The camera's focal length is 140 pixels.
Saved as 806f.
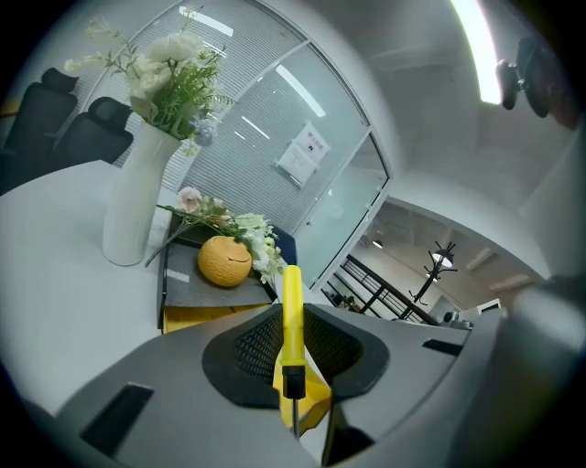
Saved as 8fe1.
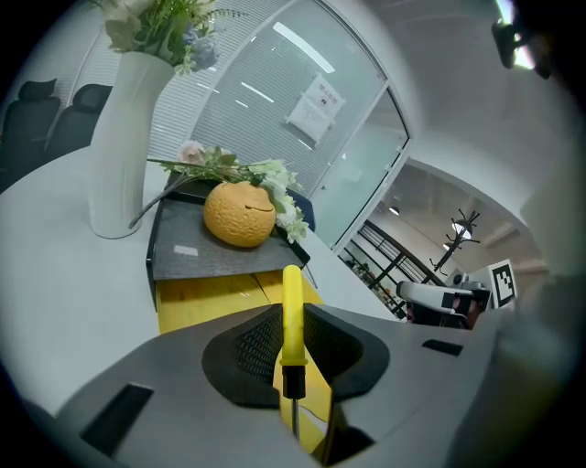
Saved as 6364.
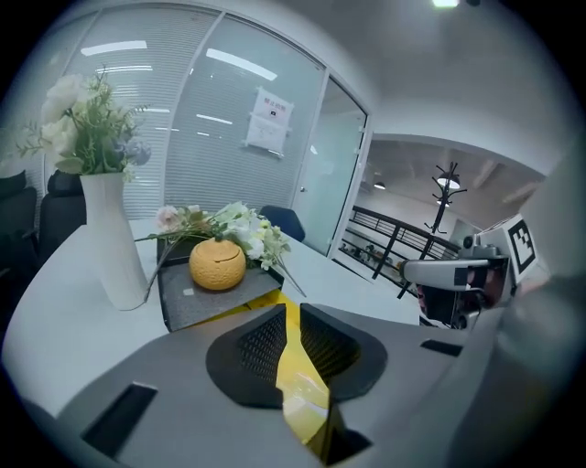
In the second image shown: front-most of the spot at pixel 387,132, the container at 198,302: the container at 198,302
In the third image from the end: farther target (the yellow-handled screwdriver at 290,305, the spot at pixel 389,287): the spot at pixel 389,287
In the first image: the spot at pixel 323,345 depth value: 0.074 m
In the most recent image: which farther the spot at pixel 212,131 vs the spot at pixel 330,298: the spot at pixel 212,131
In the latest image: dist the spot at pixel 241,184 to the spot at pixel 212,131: 0.456 m
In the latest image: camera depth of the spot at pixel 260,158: 1.019 m
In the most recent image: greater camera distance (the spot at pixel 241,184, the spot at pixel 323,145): the spot at pixel 323,145
